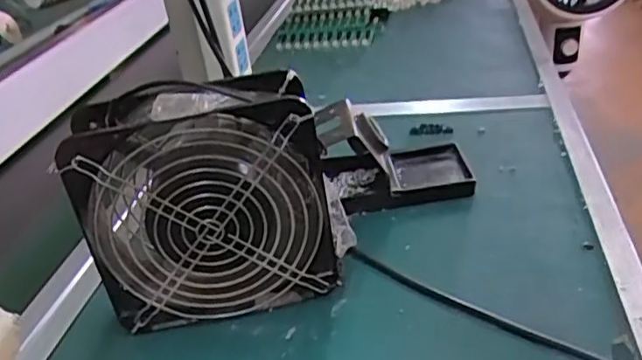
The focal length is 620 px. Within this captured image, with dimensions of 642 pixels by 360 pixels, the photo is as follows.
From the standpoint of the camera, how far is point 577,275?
1.374 ft

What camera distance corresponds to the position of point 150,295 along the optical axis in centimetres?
40.4

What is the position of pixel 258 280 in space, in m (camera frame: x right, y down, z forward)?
(-0.041, 0.066, 0.408)

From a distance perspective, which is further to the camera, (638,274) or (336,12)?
(336,12)

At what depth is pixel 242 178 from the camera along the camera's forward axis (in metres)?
0.372

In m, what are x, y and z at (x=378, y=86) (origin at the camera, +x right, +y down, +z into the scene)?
(0.080, -0.131, 0.874)

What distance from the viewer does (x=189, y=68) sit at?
66.0 centimetres

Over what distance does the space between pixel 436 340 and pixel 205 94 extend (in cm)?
20.3

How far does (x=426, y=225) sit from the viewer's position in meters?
0.489

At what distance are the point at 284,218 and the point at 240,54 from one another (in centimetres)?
32.0

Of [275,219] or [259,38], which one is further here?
[259,38]

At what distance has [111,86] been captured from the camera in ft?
2.413

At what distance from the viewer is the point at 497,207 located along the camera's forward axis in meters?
0.510

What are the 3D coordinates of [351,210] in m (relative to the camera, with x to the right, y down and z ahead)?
(0.025, 0.025, 0.510)

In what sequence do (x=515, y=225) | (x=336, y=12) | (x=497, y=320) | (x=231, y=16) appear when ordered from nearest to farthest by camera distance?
1. (x=497, y=320)
2. (x=515, y=225)
3. (x=231, y=16)
4. (x=336, y=12)

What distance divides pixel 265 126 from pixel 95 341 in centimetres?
19.2

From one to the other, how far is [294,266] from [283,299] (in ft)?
0.110

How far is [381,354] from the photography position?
0.378m

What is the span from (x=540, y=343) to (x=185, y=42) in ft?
1.457

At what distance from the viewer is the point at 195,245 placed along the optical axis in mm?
390

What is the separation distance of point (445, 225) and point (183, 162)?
219 millimetres

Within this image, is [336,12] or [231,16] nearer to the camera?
[231,16]

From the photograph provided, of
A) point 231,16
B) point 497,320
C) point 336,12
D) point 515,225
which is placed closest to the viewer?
point 497,320
